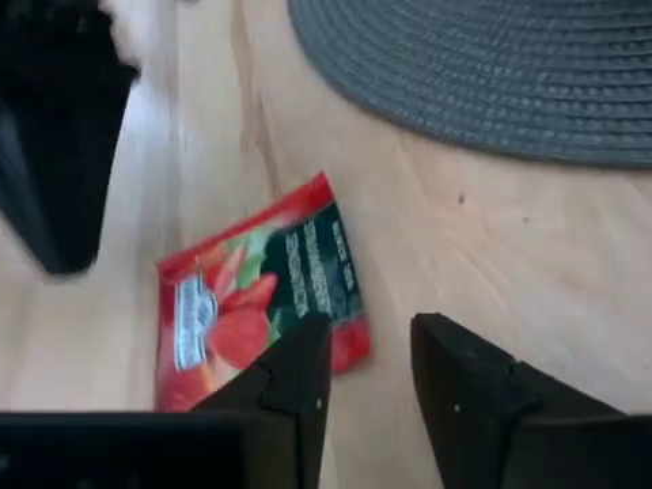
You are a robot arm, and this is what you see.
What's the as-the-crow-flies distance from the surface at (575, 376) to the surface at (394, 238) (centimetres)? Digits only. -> 5.9
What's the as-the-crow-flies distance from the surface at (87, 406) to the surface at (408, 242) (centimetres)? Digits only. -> 13.2
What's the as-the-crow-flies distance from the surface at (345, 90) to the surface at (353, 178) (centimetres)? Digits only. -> 4.2
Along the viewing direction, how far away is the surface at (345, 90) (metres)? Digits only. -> 0.171
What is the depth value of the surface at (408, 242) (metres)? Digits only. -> 0.130
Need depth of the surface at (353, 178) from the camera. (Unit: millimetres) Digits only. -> 150
